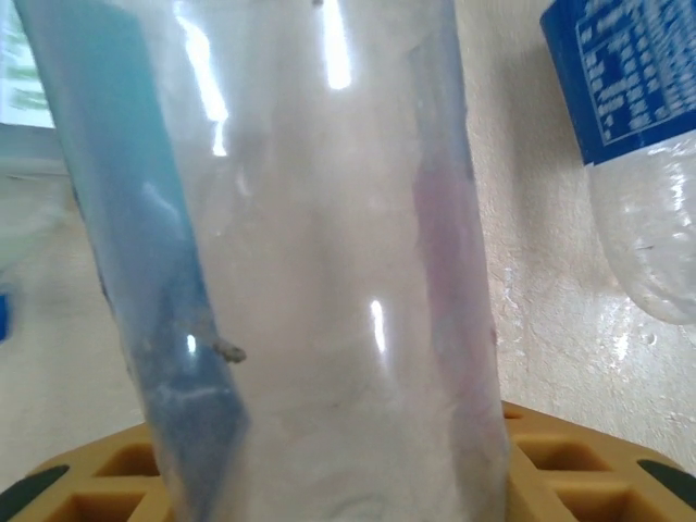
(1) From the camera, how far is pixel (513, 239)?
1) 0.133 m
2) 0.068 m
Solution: 1
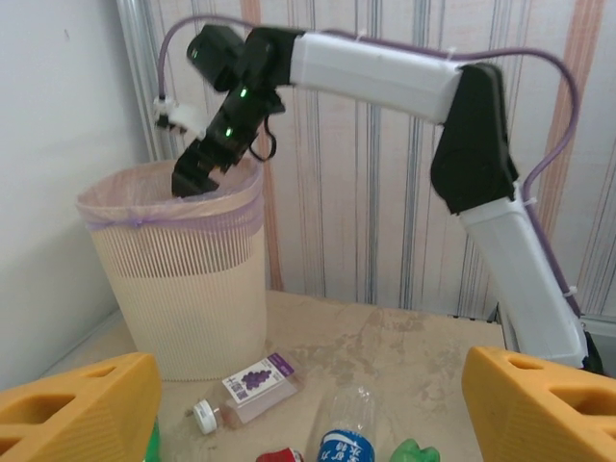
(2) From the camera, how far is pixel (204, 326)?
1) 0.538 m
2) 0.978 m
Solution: 1
